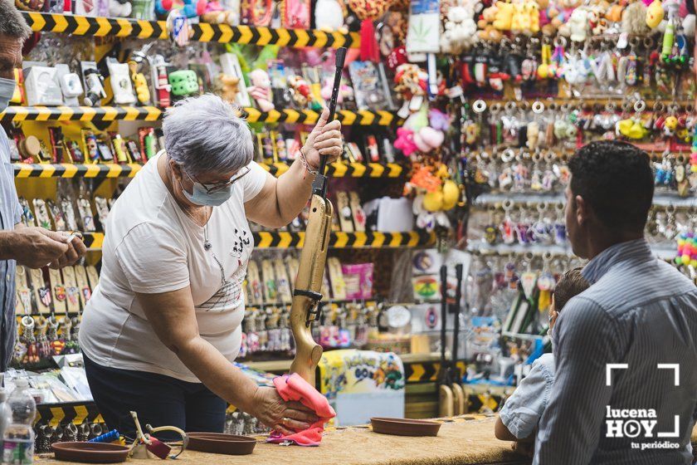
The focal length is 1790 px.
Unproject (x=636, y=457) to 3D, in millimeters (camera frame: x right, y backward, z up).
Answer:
(585, -3625, -457)

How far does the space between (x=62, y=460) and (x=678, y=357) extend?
1.47 metres

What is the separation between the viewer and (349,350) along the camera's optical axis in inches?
360

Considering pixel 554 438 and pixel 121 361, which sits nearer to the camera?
pixel 554 438

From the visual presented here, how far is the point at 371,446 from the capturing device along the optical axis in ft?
15.5

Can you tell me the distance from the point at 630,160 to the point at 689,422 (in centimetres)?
59

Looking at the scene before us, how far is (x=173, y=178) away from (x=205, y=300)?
393mm

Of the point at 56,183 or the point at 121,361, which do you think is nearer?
the point at 121,361

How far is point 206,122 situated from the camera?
15.1ft

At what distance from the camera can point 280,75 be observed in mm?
9914

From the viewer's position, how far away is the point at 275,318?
32.2 feet

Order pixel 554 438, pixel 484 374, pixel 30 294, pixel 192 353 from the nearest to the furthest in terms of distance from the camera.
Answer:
1. pixel 554 438
2. pixel 192 353
3. pixel 30 294
4. pixel 484 374

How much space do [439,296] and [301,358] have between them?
5748 millimetres

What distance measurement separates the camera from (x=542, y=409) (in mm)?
4568

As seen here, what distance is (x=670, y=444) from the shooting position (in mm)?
3654

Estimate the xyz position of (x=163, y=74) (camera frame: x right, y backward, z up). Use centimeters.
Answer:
(-95, -914, 81)

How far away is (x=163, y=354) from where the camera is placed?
16.1 ft

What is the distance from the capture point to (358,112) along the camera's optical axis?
1014 centimetres

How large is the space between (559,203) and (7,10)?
5.26 metres

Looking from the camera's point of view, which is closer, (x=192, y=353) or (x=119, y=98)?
(x=192, y=353)

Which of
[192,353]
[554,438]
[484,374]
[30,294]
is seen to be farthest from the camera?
[484,374]

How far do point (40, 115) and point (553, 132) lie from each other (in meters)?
2.91

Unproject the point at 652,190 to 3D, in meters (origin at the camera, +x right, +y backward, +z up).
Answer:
(0.62, -3.66, 0.09)
